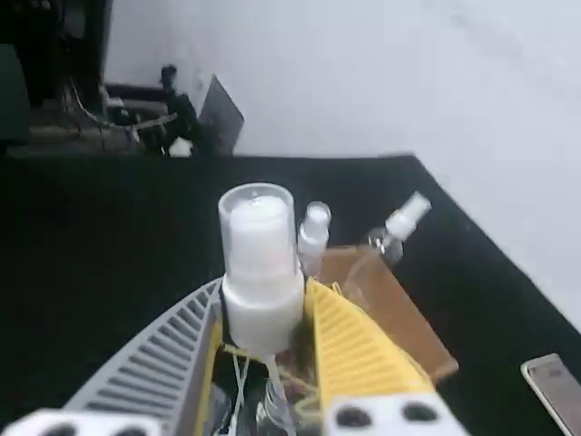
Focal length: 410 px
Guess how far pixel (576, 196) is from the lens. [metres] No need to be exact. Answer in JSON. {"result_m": 0.59}
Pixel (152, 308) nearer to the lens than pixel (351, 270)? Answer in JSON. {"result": true}
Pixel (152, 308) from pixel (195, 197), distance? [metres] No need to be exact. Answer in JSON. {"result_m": 0.17}
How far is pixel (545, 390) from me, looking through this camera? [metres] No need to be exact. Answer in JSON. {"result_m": 0.47}
